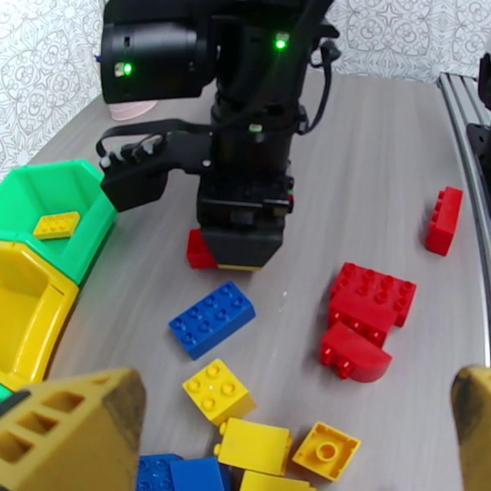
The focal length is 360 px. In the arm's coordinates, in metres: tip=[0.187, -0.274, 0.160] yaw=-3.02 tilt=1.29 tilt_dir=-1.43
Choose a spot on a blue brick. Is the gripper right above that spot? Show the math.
Blue brick: pixel (206, 323)
Going straight down, the gripper lands at: (309, 456)
Offset right in the picture ≈ -0.073 m
Offset up in the picture ≈ 0.101 m
Picture right, in the arm's axes = (cos(yaw), sin(yaw)) = (cos(-3.02), sin(-3.02)) = (-0.993, -0.121)
Picture up, in the arm's axes = (-sin(yaw), cos(yaw)) = (0.121, -0.993)
Move = offset right * picture right + offset up * picture up = -0.073 * (-0.993, -0.121) + 0.101 * (0.121, -0.993) = (0.085, -0.091) m
New position = tip + move = (0.187, -0.274) + (0.085, -0.091) = (0.272, -0.365) m
Distance to move = sqrt(0.085^2 + (-0.091)^2) = 0.125 m
Lined up (within 0.02 m)? 0.125 >= 0.02, so no
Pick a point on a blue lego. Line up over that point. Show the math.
Blue lego: pixel (152, 466)
Going straight down, the gripper lands at: (309, 456)
Offset right in the picture ≈ -0.104 m
Offset up in the picture ≈ -0.016 m
Picture right, in the arm's axes = (cos(yaw), sin(yaw)) = (cos(-3.02), sin(-3.02)) = (-0.993, -0.121)
Picture up, in the arm's axes = (-sin(yaw), cos(yaw)) = (0.121, -0.993)
Move = offset right * picture right + offset up * picture up = -0.104 * (-0.993, -0.121) + (-0.016) * (0.121, -0.993) = (0.101, 0.028) m
New position = tip + move = (0.187, -0.274) + (0.101, 0.028) = (0.288, -0.246) m
Distance to move = sqrt(0.101^2 + 0.028^2) = 0.105 m
Lined up already (within 0.02 m)? 0.105 >= 0.02, so no
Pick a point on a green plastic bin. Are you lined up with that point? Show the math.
Green plastic bin: pixel (35, 191)
Going straight down, the gripper lands at: (309, 456)
Offset right in the picture ≈ -0.332 m
Offset up in the picture ≈ 0.258 m
Picture right, in the arm's axes = (cos(yaw), sin(yaw)) = (cos(-3.02), sin(-3.02)) = (-0.993, -0.121)
Picture up, in the arm's axes = (-sin(yaw), cos(yaw)) = (0.121, -0.993)
Move = offset right * picture right + offset up * picture up = -0.332 * (-0.993, -0.121) + 0.258 * (0.121, -0.993) = (0.361, -0.216) m
New position = tip + move = (0.187, -0.274) + (0.361, -0.216) = (0.548, -0.490) m
Distance to move = sqrt(0.361^2 + (-0.216)^2) = 0.421 m
Lined up (within 0.02 m)? 0.421 >= 0.02, so no
